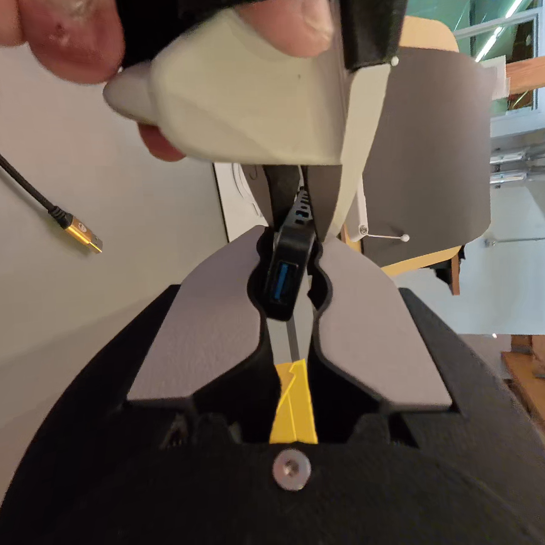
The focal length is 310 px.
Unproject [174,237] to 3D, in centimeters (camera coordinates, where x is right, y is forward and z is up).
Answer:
(-10.0, 32.6, 3.8)

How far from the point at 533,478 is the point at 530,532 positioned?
0.011m

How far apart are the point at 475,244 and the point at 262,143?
499.4 centimetres

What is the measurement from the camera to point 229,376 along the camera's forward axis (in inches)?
2.73

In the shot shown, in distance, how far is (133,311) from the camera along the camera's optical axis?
0.276 meters

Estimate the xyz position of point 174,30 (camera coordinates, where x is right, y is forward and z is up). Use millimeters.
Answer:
(-27, 83, 67)

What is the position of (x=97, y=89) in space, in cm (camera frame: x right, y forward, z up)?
(-13.9, 25.0, 14.7)

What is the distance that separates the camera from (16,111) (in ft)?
0.649

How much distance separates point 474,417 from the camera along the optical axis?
2.37 inches

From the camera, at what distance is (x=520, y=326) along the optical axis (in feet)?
13.932

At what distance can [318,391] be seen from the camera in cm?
7.6

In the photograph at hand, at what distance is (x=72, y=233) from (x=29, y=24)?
0.173 metres

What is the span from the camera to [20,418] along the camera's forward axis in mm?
197

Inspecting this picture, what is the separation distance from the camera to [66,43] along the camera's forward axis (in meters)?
0.072

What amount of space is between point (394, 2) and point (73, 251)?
0.240 meters

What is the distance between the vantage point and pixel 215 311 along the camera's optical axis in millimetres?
86

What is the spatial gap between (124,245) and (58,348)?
9.1cm
